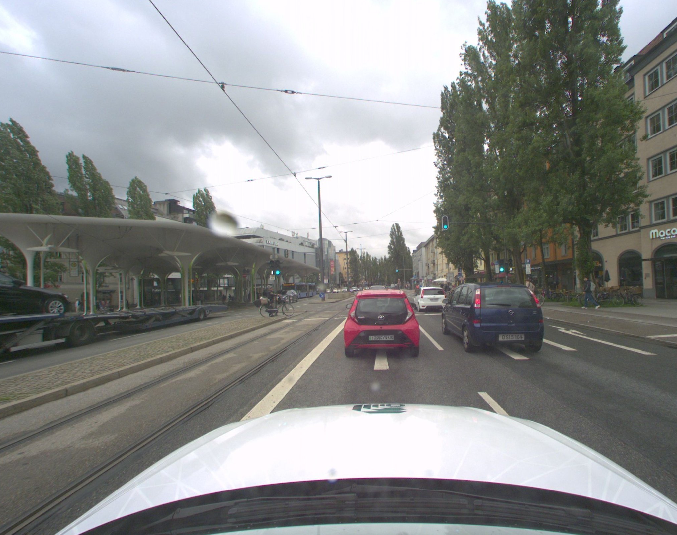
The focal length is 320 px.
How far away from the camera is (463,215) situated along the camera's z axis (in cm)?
3795

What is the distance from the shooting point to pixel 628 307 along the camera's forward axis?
1580 centimetres

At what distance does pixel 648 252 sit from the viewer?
2080 cm

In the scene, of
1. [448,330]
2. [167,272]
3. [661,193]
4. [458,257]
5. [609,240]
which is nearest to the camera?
[448,330]

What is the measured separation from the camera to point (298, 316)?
701 inches

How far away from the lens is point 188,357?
777cm

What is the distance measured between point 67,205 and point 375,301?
72.6 m

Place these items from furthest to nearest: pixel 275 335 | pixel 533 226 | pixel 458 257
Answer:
1. pixel 458 257
2. pixel 533 226
3. pixel 275 335

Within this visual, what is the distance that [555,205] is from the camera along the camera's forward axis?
679 inches

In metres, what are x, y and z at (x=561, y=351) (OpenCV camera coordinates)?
(5.10, 1.88, 6.71)

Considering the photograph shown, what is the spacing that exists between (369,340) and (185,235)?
87.6ft

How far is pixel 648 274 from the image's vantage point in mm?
20768

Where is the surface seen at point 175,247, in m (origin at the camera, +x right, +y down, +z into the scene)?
(-12.17, -1.45, 26.31)

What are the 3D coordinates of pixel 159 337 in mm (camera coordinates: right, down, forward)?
(-6001, 2396, 11675)

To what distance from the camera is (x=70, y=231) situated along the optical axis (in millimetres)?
25050

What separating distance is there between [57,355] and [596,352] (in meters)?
13.4

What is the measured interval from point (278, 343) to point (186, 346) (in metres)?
2.23

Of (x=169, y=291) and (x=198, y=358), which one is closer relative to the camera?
(x=198, y=358)

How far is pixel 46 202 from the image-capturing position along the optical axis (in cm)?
5155

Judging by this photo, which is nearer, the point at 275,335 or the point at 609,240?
the point at 275,335

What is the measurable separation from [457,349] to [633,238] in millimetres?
26753

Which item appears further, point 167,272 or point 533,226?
point 167,272

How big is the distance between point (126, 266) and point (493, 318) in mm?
50081
